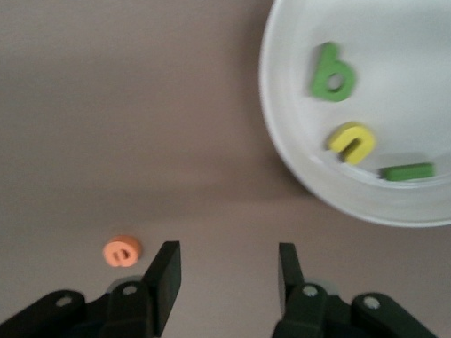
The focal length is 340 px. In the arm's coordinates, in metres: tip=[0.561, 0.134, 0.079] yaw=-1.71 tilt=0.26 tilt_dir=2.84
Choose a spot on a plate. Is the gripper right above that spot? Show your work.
Plate: pixel (422, 4)
Spot straight below the gripper: (241, 179)
Gap right in the picture: about 0.103 m
Gap up in the picture: about 0.114 m
Picture right, in the arm's axes = (cos(yaw), sin(yaw)) = (cos(-1.71), sin(-1.71)) = (-0.139, -0.990)
Picture up, in the arm's axes = (-sin(yaw), cos(yaw)) = (0.990, -0.139)
Move = gap right * picture right + gap up * picture up = 0.103 * (-0.139, -0.990) + 0.114 * (0.990, -0.139) = (0.099, -0.118) m
Target = tip + move = (0.561, 0.134) + (0.099, -0.118) = (0.660, 0.016) m
Distance to move = sqrt(0.099^2 + (-0.118)^2) = 0.154 m
Lined up (within 0.02 m)? 0.154 >= 0.02, so no
